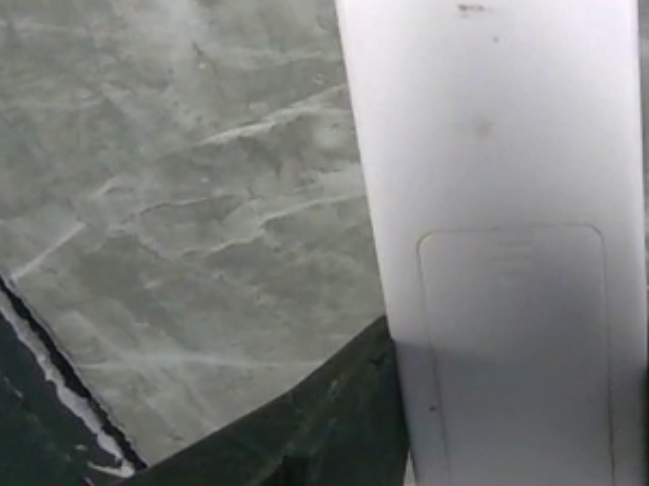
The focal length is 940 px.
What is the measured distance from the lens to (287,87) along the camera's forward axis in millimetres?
141

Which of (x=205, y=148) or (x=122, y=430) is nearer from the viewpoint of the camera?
(x=205, y=148)

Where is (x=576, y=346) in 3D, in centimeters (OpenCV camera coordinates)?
(3.3, 1.4, 12.3)

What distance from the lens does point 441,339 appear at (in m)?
0.127

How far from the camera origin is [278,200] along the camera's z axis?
0.150m

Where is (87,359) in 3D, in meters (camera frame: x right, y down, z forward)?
(-0.038, 0.019, 0.173)

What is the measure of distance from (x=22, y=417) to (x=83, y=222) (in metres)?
0.042

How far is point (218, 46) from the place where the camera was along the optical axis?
0.461 feet

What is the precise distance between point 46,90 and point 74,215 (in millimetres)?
20

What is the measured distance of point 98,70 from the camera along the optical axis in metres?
0.147

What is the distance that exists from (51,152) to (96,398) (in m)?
0.046

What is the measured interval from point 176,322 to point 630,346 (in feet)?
0.253

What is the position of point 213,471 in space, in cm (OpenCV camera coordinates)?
(-0.9, 2.1, 9.1)

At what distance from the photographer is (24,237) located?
164 mm

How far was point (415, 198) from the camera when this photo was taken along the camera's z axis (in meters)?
0.119

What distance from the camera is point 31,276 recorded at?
0.168 m

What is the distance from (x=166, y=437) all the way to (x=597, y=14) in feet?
0.365

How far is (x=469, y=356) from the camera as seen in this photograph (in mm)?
127
